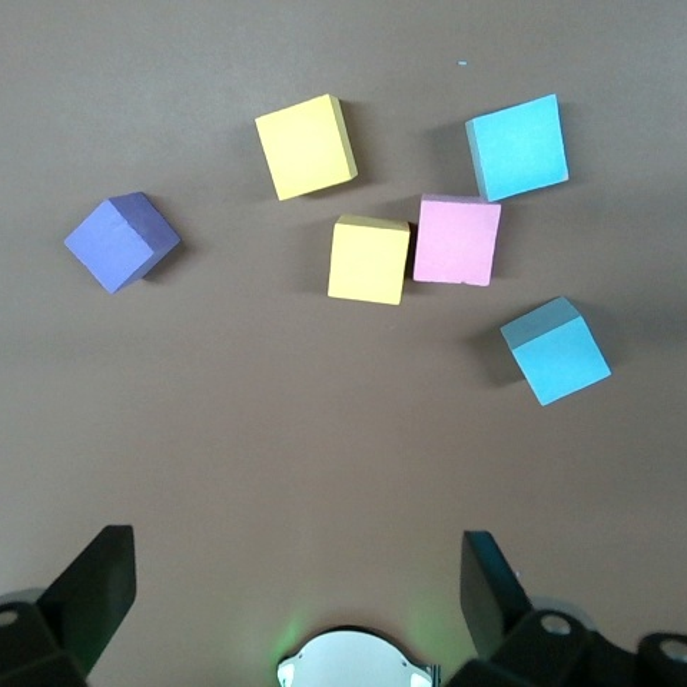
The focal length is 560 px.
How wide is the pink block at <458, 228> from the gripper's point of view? Probably around 5.8 centimetres.
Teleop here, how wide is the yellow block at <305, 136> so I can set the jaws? 6.3 centimetres, roughly.
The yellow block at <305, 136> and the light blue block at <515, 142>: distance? Roughly 15.5 centimetres.
